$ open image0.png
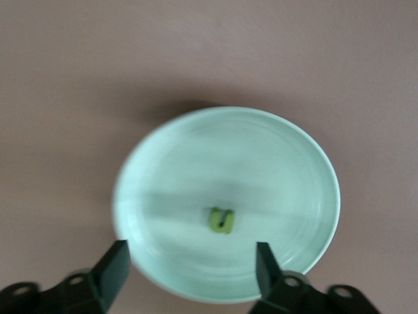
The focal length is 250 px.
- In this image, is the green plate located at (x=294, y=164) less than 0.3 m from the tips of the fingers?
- yep
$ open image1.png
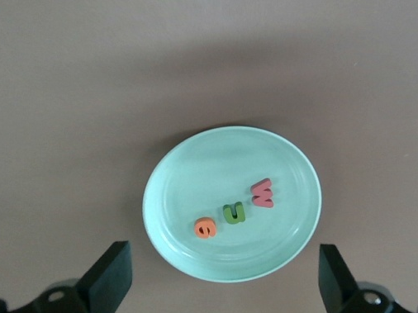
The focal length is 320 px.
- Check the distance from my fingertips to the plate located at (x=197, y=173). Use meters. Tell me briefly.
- My estimate: 0.20 m.
